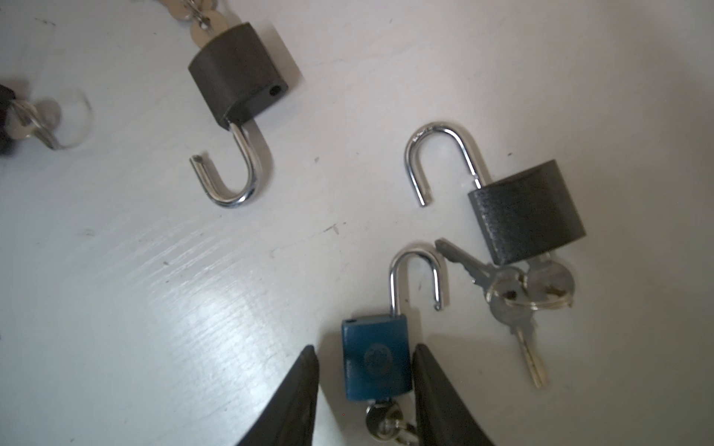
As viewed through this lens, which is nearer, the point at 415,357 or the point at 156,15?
the point at 415,357

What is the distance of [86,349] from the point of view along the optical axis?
0.10 m

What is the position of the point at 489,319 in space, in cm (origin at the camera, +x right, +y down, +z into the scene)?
(4.9, 3.8, 10.0)

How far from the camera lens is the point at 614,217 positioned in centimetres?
10.2

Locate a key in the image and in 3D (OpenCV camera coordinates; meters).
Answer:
(380, 421), at (0.006, 0.074, 0.096)

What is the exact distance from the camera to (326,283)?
0.10 m

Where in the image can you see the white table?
[154, 289]

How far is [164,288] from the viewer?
106 mm

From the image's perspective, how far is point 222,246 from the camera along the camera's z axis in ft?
0.35

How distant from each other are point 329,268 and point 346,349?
0.03m

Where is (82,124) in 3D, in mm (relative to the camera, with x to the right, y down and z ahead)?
(-130, -40, 115)

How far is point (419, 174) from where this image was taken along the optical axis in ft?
0.35

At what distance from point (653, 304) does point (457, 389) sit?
8.3 centimetres

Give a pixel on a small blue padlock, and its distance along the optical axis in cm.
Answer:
(375, 357), 9.0 cm

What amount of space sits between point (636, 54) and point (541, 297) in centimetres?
10.8

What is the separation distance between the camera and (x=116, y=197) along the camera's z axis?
4.35 inches

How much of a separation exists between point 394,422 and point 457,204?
0.275 feet

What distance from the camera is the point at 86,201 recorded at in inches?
4.37

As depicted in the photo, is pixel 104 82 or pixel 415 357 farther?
pixel 104 82
